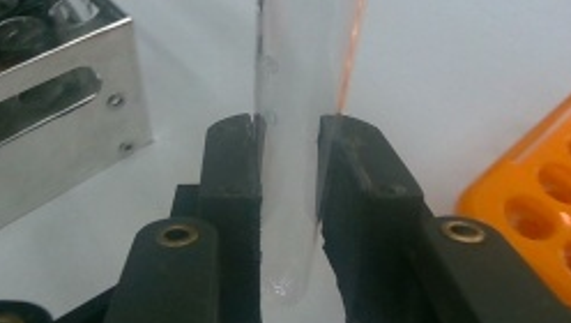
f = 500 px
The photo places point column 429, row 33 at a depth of 318 mm.
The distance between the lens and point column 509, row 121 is 274 mm.
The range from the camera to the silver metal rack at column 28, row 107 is 195 mm.
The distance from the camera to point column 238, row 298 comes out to 80 mm.
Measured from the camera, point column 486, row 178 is 186 mm away.
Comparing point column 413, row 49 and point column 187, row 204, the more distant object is point column 413, row 49.
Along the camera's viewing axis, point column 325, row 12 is 69 mm out.
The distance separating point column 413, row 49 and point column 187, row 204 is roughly 250 mm.
